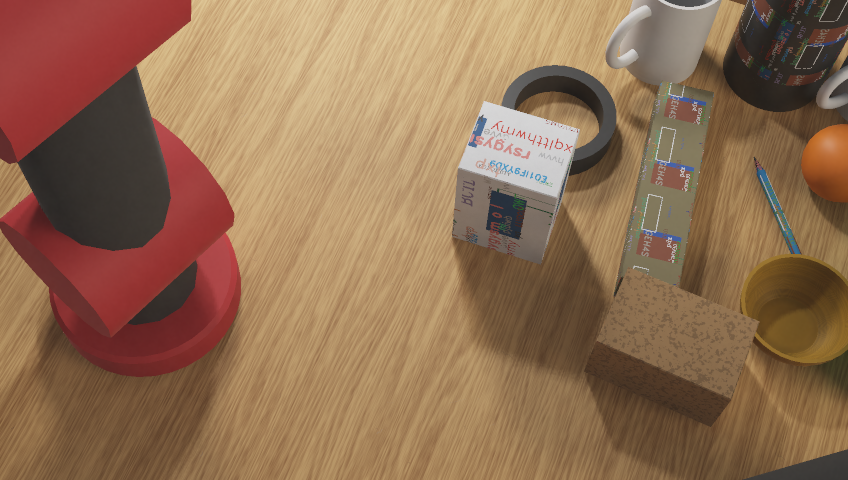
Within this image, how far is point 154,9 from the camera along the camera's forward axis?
0.58m

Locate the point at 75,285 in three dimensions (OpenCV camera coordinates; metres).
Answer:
(-0.225, 0.029, 0.744)

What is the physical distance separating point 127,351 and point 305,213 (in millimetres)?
188

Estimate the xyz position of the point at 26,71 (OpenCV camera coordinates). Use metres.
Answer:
(-0.186, -0.079, 0.539)

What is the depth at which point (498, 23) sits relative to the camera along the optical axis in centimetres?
104.7

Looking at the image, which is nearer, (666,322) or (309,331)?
(666,322)

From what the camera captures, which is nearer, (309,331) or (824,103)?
(309,331)

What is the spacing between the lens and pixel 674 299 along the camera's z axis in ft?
2.81

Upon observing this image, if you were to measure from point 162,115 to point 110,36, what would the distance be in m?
0.43

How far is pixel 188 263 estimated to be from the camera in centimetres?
81.7

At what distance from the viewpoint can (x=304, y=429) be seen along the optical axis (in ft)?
2.85

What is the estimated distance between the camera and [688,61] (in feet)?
3.26

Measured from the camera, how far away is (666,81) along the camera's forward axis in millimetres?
978

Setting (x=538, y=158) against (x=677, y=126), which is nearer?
(x=538, y=158)

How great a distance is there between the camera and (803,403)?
2.903 ft

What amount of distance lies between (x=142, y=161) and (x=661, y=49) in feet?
1.57

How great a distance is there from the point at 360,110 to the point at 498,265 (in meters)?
0.19
